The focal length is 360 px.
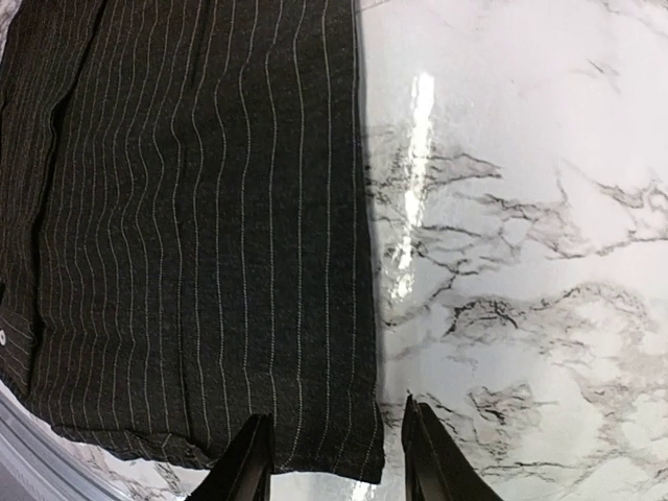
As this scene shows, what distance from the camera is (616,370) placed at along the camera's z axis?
0.10 meters

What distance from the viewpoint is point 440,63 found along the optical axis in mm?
121

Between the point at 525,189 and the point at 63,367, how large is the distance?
25.3cm

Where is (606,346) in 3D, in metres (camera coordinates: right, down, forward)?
(0.105, 0.037, 0.102)

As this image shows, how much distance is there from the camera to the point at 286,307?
135mm

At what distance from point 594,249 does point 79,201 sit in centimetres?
24.8

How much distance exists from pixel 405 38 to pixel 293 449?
0.17 m

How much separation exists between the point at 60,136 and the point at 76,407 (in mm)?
168

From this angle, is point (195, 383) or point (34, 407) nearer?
point (195, 383)

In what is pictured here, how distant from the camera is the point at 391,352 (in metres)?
0.13

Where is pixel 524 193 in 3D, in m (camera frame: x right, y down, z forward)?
(0.070, -0.019, 0.113)

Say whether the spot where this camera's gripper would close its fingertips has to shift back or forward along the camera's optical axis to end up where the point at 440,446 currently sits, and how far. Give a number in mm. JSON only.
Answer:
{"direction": "back", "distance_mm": 24}

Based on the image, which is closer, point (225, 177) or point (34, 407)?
point (225, 177)

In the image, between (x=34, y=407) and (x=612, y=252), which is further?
(x=34, y=407)

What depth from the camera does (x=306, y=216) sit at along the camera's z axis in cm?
13.2

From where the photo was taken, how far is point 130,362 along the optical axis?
15.4 cm

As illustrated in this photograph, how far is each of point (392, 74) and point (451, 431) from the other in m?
0.14

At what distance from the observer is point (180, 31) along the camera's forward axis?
0.15 meters

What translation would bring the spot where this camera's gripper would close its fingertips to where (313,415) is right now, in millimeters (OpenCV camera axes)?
(-6, 15, 38)

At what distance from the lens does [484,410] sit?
116 millimetres

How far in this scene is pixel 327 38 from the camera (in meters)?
0.13

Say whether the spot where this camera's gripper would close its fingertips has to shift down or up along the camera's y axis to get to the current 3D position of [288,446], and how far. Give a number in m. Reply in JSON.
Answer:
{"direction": "down", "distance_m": 0.030}

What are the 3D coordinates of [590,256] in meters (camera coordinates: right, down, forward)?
(0.095, 0.003, 0.105)

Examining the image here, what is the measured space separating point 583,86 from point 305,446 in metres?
0.18

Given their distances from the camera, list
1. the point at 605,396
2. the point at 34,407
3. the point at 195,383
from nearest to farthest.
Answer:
the point at 605,396 < the point at 195,383 < the point at 34,407

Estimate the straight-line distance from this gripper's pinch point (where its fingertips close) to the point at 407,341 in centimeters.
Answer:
4.6

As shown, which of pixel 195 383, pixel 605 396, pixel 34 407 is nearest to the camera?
pixel 605 396
